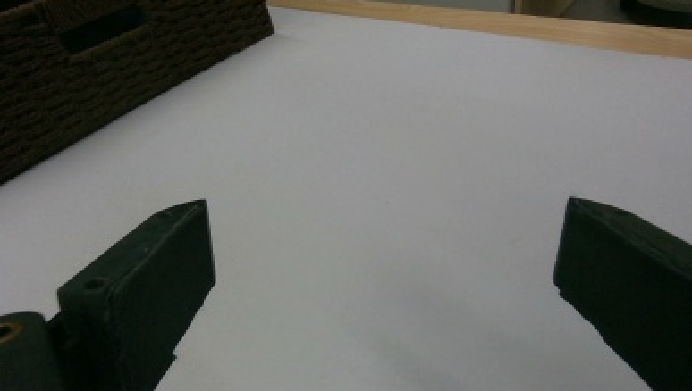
- Which is closer: the spot at (467, 8), the spot at (34, 177)?
- The spot at (34, 177) is closer.
- Estimate the camera's range to the spot at (535, 277).
- Its depth is about 19.1 cm.
- Who is nearer to the camera, the spot at (485, 6) or the spot at (657, 327)?
- Looks like the spot at (657, 327).
- How far away does the spot at (444, 131) sit from the point where this was shot?
- About 28.8 cm from the camera.
- Could you estimate how far the spot at (295, 168) is from the camera?
- That's 29.3 cm.
